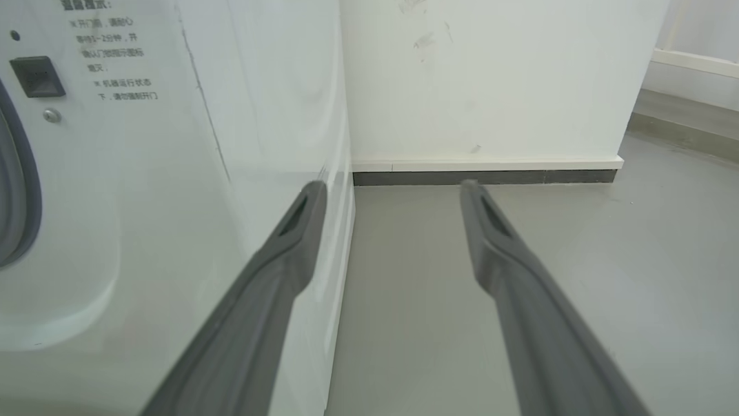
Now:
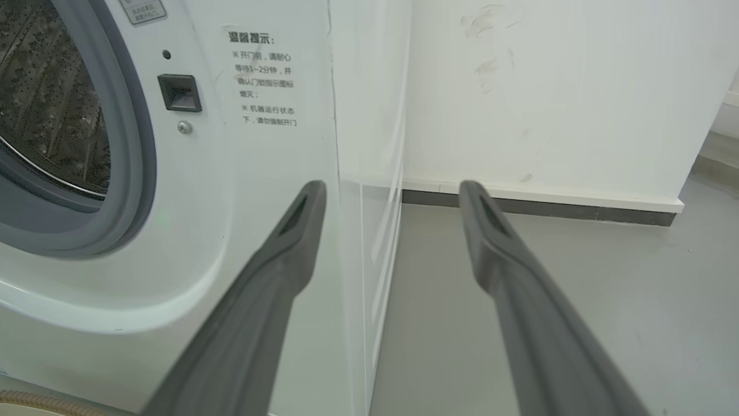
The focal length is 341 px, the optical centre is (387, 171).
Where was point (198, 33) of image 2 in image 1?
[29, 4]
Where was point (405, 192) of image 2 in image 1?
[355, 174]
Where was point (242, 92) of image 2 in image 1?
[90, 66]
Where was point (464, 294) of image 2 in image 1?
[420, 269]
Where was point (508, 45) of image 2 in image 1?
[442, 17]
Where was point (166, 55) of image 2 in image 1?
[15, 36]
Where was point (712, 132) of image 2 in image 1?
[643, 90]
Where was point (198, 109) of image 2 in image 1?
[60, 93]
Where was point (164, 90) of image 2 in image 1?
[20, 75]
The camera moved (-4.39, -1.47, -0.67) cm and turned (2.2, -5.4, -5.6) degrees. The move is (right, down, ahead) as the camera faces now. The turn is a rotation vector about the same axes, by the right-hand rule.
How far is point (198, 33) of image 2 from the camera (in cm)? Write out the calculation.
In image 1: (29, 4)
Lens distortion: too large to triangulate
Estimated depth ≈ 16.4 cm
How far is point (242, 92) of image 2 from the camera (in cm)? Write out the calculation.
In image 1: (90, 66)
Lens distortion: too large to triangulate
Estimated depth ≈ 17.6 cm
